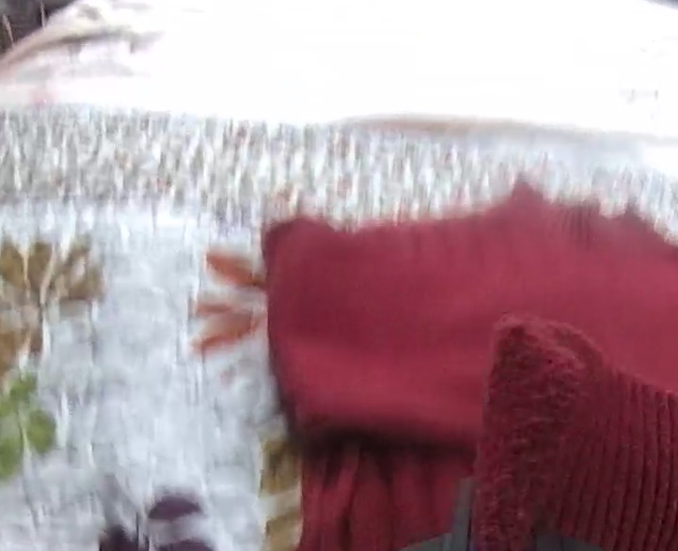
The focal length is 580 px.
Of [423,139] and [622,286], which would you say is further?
[423,139]

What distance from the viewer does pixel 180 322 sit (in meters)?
0.339

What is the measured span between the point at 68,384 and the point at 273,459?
126 mm

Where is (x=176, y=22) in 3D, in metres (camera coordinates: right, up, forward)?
(-0.245, 0.351, 0.735)

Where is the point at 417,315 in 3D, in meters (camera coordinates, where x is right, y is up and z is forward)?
(0.049, -0.025, 0.359)

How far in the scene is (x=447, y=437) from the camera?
0.911 feet

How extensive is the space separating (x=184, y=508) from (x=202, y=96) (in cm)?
45.4

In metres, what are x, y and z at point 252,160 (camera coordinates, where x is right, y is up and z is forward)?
(-0.079, 0.100, 0.497)

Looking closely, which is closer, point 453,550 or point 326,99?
point 453,550

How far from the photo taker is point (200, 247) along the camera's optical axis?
39.4 centimetres

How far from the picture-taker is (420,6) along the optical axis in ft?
2.823

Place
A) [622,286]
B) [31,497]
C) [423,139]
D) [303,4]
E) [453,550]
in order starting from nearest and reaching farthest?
[453,550]
[31,497]
[622,286]
[423,139]
[303,4]

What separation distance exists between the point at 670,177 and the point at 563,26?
47.0cm

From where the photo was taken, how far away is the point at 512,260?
41.8cm

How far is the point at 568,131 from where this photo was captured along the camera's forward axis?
604 millimetres

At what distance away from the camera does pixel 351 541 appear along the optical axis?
0.235m

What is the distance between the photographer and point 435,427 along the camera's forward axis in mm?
278

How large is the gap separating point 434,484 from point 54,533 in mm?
192

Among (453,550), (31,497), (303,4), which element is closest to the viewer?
(453,550)

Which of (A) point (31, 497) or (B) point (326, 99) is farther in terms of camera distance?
(B) point (326, 99)

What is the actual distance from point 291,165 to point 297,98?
139 mm

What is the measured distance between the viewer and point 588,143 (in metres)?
0.597

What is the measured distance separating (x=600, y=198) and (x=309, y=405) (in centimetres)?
38.5
